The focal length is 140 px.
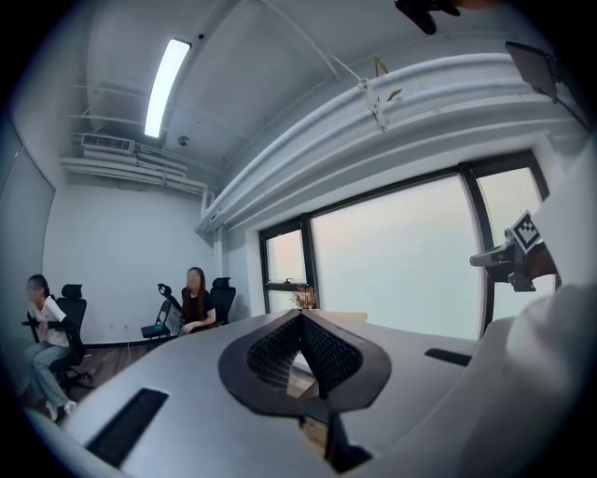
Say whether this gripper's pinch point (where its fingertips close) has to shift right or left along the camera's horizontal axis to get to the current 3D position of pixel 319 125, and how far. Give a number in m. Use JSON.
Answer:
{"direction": "right", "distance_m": 0.119}

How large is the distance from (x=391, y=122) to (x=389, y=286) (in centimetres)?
132.0

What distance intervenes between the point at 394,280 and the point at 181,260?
310.9 centimetres

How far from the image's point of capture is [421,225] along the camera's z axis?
3.245 feet

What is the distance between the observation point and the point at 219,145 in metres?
1.946

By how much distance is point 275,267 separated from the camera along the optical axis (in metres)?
2.079

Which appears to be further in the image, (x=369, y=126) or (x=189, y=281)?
(x=189, y=281)

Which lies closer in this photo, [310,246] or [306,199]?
[306,199]

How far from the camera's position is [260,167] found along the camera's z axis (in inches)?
41.36

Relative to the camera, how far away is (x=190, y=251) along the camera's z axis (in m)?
2.224

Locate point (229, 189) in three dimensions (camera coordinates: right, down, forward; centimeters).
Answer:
(-70.3, -50.9, 131.1)

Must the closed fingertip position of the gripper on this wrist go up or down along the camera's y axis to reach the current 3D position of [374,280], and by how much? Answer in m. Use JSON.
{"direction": "down", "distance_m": 0.342}

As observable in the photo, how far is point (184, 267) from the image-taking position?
208.2cm

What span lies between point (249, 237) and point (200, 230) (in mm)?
1165

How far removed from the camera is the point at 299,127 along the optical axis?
751mm

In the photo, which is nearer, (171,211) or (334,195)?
(334,195)

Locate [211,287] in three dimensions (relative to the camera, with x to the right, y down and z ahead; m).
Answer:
(-1.691, 0.915, 2.395)

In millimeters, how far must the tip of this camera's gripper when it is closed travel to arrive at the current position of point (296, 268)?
1743

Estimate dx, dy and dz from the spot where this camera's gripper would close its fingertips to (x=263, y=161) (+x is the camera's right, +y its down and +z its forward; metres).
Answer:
(-0.282, -0.666, 0.884)

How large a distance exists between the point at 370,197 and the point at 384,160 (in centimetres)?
40.2

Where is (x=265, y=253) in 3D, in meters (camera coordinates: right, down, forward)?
(-0.525, 0.215, 2.168)

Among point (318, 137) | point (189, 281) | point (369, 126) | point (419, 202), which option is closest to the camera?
point (369, 126)

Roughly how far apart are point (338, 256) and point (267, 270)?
1.161 meters

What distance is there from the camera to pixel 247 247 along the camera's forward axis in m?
2.020

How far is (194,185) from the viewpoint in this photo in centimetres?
208.1

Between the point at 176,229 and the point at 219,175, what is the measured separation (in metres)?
1.368

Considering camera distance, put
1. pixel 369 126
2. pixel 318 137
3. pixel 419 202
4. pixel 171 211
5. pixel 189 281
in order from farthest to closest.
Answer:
pixel 171 211 → pixel 189 281 → pixel 419 202 → pixel 318 137 → pixel 369 126
